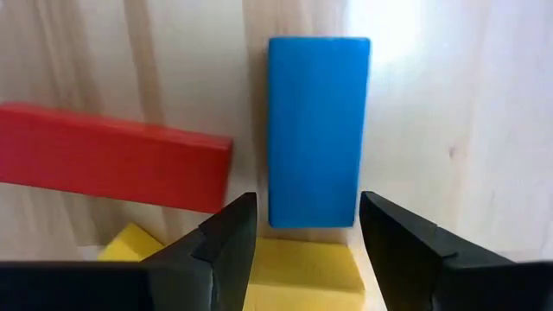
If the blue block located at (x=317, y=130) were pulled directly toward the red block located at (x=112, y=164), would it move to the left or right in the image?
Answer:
left
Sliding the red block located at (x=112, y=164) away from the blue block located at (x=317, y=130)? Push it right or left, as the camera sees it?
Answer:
left
